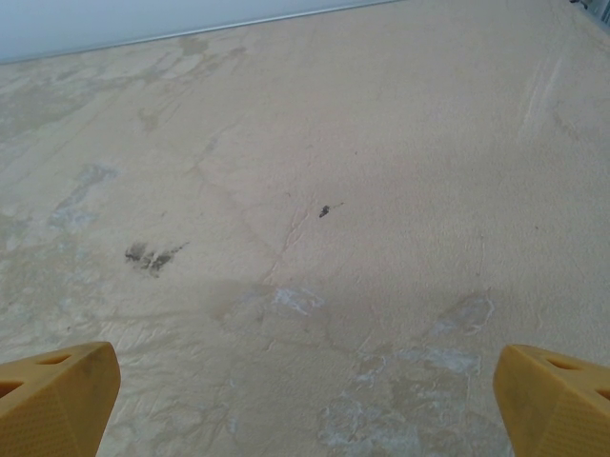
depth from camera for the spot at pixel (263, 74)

The camera is 12.1 inches from the spot at pixel (263, 74).

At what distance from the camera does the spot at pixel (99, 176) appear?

That's 10.0 inches.

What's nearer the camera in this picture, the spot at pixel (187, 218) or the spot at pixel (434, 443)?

I'd say the spot at pixel (434, 443).

